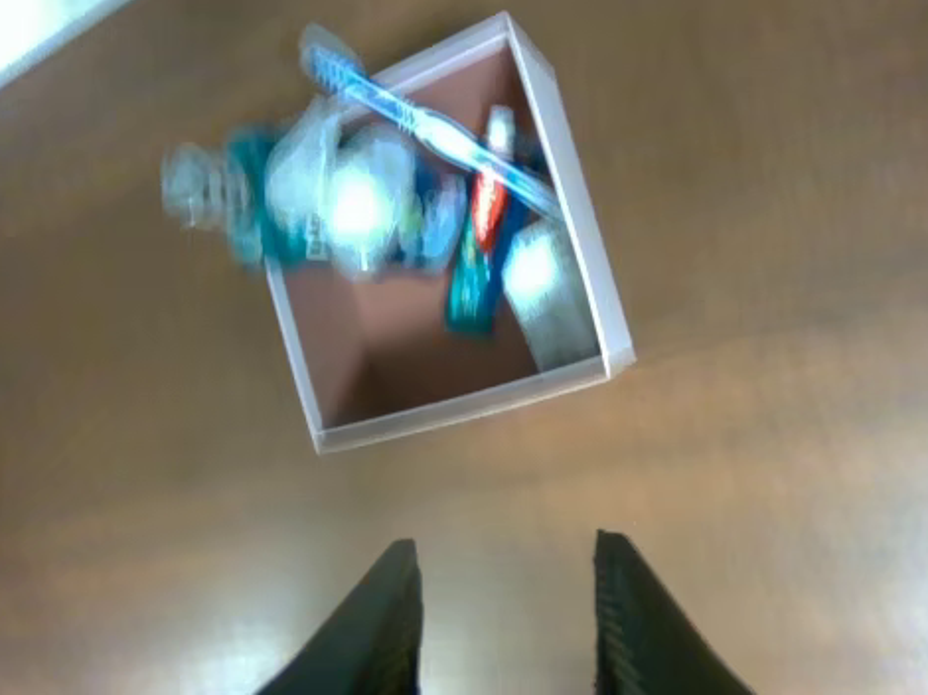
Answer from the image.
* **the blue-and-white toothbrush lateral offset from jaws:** 9 centimeters left
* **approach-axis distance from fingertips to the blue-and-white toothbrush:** 33 centimeters
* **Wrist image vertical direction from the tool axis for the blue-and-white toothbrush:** Up
